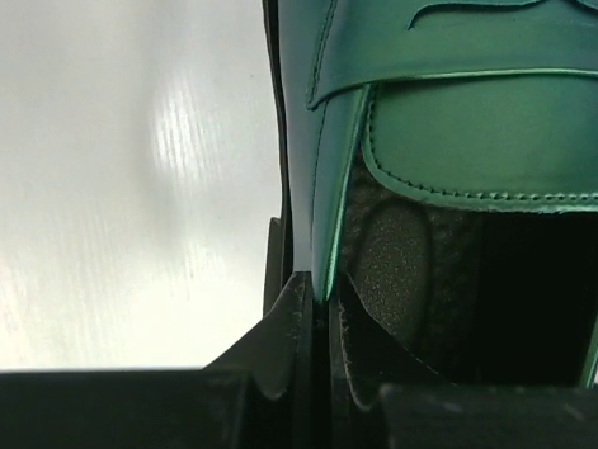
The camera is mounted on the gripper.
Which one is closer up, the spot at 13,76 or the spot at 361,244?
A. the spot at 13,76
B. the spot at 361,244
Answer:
B
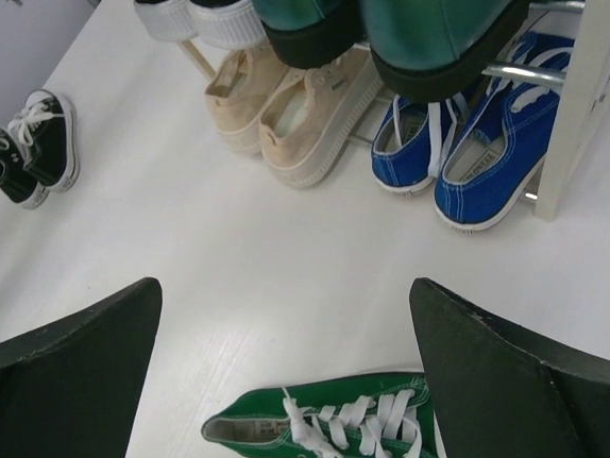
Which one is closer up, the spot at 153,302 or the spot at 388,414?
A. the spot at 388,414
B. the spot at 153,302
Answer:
B
